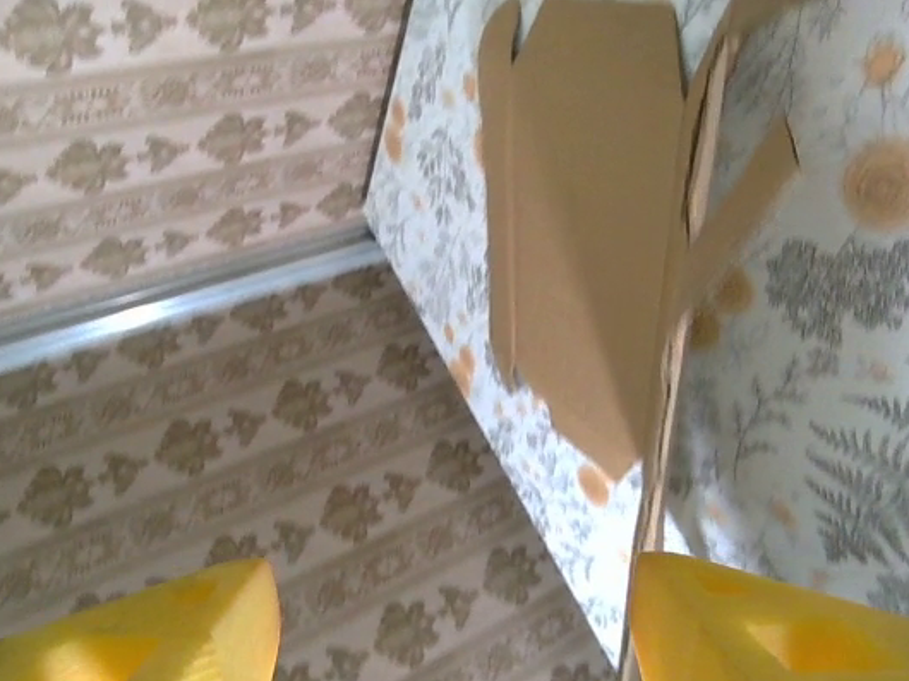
1. What is the distance between the camera and the paper box @ (578, 216) (inches)?
19.2
2. Would the tool's pointing direction hit within 2 inches of the paper box @ (578, 216)? Return a boolean.
False
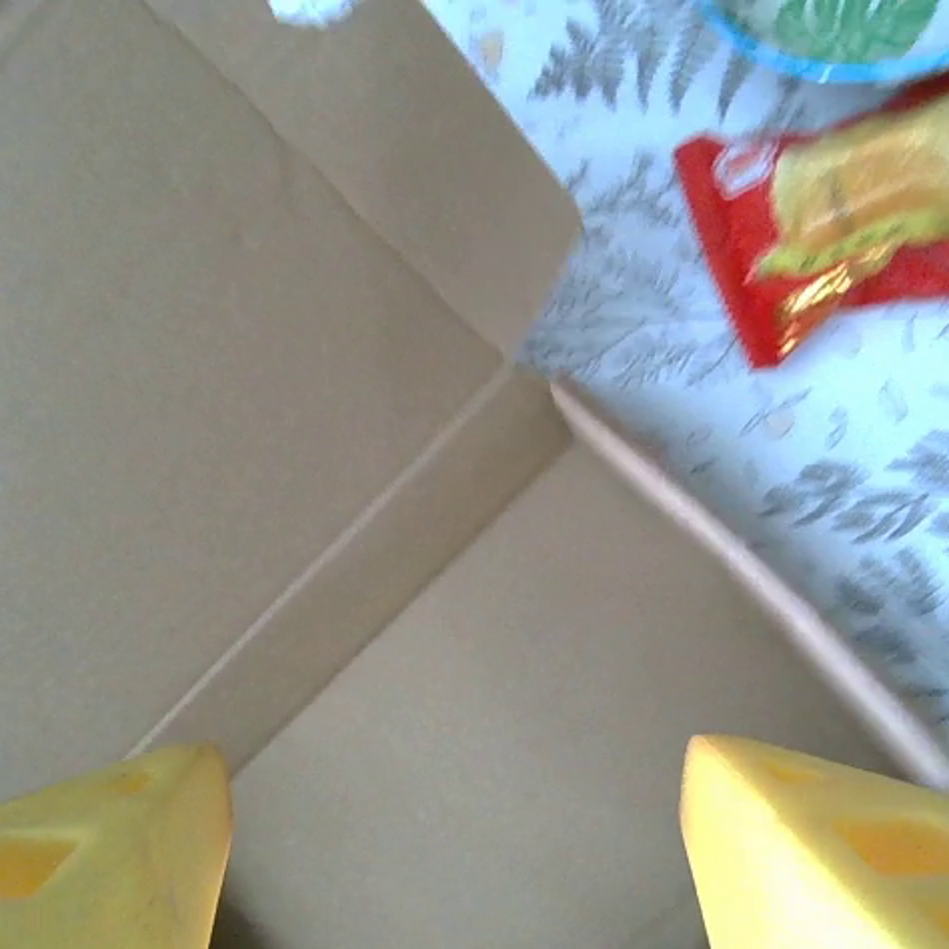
3. What is the distance between the camera and the red snack packet @ (881, 201) (inches)?
9.1
